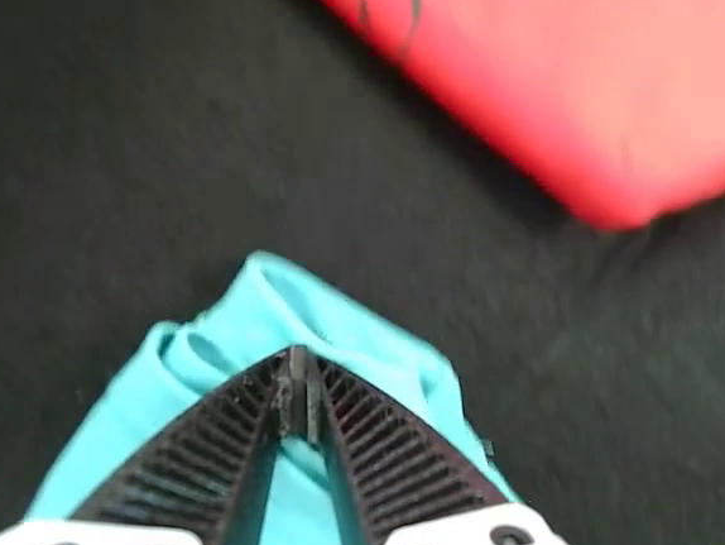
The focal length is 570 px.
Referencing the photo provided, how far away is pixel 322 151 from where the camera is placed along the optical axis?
15.2 centimetres

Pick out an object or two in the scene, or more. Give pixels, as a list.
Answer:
- red shirt (570, 79)
- teal shirt (380, 343)

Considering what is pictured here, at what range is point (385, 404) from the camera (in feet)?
0.355

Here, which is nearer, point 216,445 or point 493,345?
point 216,445

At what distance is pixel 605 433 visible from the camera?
14.2cm

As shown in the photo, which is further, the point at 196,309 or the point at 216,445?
the point at 196,309

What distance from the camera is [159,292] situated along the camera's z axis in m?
0.152

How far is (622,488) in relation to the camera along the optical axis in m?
0.141

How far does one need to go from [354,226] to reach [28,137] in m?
0.094

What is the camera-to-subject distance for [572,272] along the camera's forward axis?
0.479 ft

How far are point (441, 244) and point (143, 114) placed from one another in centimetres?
8.8

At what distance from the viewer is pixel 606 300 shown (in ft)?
0.476

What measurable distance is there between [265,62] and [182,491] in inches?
4.40

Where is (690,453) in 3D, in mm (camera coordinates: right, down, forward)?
(79, 44, 141)

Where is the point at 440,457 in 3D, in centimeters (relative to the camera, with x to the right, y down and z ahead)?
(1.3, 3.0, 9.4)

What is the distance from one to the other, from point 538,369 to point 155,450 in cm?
9.3

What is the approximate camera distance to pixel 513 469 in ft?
0.469
